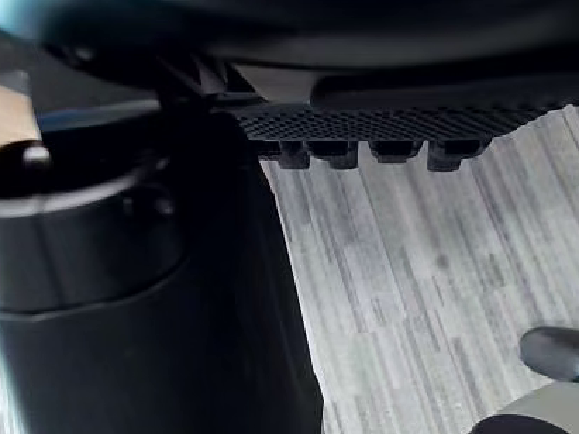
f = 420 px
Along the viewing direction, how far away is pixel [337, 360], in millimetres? 762
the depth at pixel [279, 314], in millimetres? 65
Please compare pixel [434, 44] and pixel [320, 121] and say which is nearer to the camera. pixel [434, 44]
